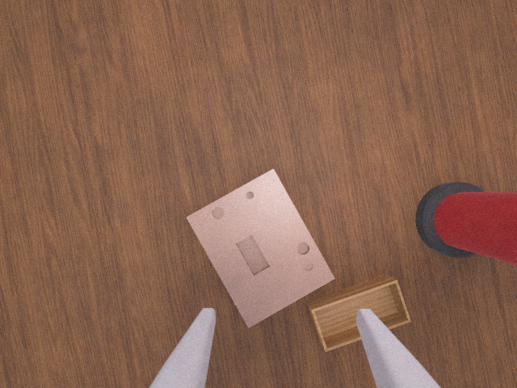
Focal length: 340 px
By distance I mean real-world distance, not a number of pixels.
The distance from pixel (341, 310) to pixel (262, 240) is 132 mm.
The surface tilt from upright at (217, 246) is 90°.
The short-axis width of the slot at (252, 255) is 21 mm.
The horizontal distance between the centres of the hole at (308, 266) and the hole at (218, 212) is 122 mm.
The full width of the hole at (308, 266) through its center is 10 mm.
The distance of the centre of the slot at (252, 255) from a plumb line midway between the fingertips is 21 mm.
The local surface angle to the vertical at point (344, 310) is 90°.
